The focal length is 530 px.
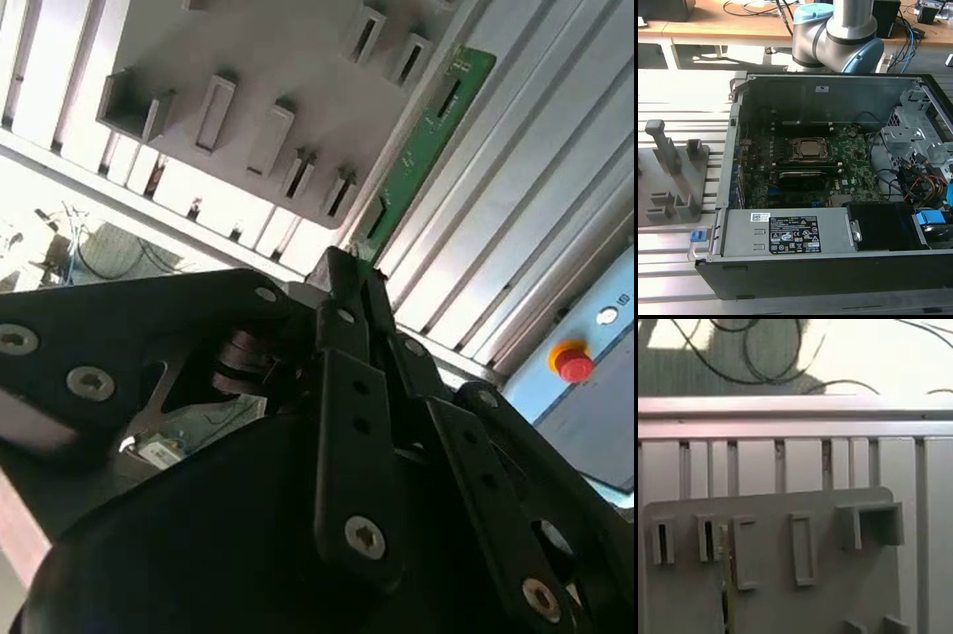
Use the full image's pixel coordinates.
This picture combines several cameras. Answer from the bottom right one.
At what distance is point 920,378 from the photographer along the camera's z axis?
1393 millimetres

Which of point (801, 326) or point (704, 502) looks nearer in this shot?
point (704, 502)

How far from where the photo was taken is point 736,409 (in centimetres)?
44.7

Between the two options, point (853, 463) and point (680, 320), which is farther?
point (680, 320)

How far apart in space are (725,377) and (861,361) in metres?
0.333

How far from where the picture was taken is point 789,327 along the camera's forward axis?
1.333m

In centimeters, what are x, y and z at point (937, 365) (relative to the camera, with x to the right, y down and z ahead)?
(34.1, -26.9, 140.3)

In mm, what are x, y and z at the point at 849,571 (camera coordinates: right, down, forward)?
(43, 79, 446)

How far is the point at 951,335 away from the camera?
4.615ft

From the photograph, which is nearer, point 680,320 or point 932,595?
point 932,595

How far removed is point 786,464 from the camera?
0.452 metres

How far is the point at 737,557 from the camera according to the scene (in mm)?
420

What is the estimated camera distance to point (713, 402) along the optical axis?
444mm

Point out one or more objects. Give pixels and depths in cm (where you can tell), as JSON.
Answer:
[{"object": "ram", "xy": [727, 621]}, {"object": "grey slotted fixture", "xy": [814, 581], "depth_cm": 42.8}]

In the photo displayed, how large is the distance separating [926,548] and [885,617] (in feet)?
0.224

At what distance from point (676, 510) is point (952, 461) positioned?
0.776 ft

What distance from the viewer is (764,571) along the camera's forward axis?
431 mm

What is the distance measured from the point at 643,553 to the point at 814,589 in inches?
5.62
